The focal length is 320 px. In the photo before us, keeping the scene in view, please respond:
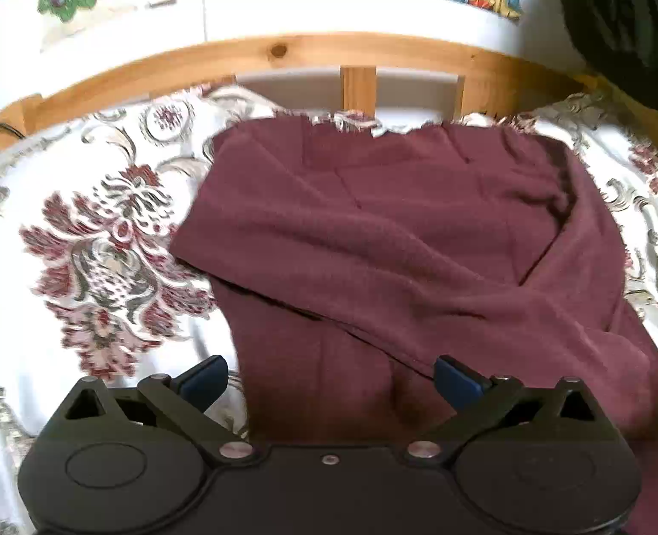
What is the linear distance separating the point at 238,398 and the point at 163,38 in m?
0.485

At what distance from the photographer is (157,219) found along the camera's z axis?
0.237 m

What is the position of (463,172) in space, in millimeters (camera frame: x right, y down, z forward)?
(132, -95, 286)

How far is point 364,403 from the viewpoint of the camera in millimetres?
157

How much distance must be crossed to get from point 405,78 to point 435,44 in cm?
7.3

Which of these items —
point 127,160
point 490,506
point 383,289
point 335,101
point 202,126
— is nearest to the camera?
point 490,506

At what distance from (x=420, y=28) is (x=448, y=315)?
0.465 m

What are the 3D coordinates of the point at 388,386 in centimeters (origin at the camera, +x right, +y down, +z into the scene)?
(3.4, 6.7, 16.8)

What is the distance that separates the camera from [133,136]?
0.862 ft

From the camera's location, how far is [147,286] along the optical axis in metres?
0.205

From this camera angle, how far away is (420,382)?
17.3 centimetres

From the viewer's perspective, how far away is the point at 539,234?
0.804 ft

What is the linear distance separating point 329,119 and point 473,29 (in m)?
0.332

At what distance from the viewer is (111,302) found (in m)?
0.182

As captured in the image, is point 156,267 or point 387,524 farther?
point 156,267

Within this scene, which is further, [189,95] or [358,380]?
[189,95]

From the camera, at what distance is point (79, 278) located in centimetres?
16.9

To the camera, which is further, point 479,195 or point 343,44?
point 343,44

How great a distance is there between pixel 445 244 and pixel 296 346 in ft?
0.475

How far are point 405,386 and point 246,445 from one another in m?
0.131

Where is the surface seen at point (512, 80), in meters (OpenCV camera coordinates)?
(0.303, -0.315, 0.398)

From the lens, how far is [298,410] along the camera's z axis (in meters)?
0.157

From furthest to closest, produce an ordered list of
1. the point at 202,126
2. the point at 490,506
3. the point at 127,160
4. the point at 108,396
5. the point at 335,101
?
the point at 335,101, the point at 202,126, the point at 127,160, the point at 108,396, the point at 490,506
